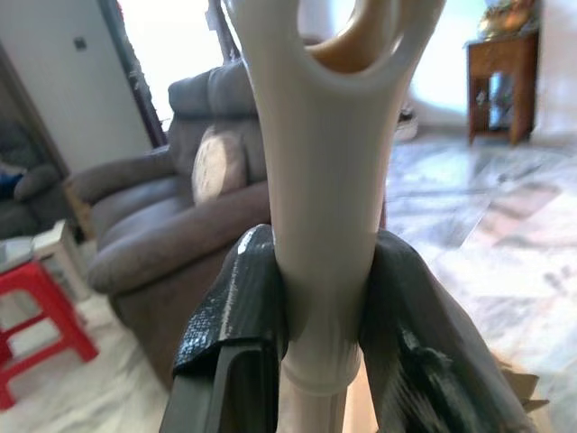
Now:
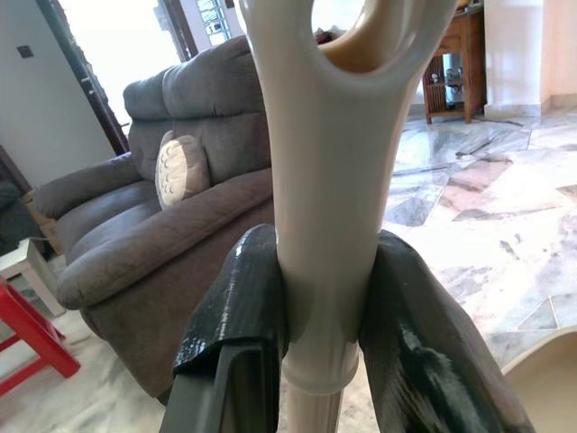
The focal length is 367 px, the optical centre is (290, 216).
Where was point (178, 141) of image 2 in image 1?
[219, 138]
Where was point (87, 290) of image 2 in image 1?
[118, 277]
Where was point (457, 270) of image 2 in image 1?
[495, 299]
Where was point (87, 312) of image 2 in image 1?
[115, 299]
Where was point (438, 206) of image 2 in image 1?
[477, 230]
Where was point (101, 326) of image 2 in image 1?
[127, 314]
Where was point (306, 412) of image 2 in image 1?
on the gripper
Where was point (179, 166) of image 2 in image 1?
[218, 163]
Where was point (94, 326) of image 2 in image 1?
[119, 313]
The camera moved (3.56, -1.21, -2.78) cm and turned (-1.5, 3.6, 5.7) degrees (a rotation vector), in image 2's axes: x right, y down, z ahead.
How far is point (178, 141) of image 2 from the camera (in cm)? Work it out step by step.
Match in image 1: (219, 138)
Lens distortion: small
Corrected for the turn = (219, 138) rotated by (1.5, -3.6, -5.7) degrees = (186, 135)
Parallax in x = 186 - 178 = 8 px, too small to triangulate
Depth: about 118.3 cm
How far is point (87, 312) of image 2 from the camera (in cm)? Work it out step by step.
Match in image 1: (115, 299)
Lens distortion: small
Corrected for the turn = (115, 299) rotated by (1.5, -3.6, -5.7) degrees = (96, 310)
Parallax in x = 96 - 87 = 9 px, too small to triangulate
Depth: about 84.3 cm
